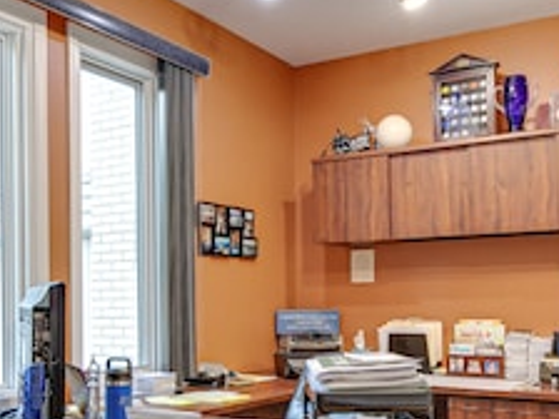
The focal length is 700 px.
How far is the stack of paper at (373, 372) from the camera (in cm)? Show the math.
Edges: (302, 374), (420, 370)
Actual size ≈ 29.9 cm
Size in the image = sqrt((420 - 302)^2 + (374 - 370)^2) = 118 px
Depth = focal length * actual size / size in the image = 700 * 29.9 / 118 = 177.4 cm
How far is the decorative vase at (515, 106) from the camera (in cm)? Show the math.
Edges: (515, 73), (515, 132)
Actual size ≈ 33.9 cm
Size in the image = 132 - 73 = 59 px
Depth = focal length * actual size / size in the image = 700 * 33.9 / 59 = 402.2 cm
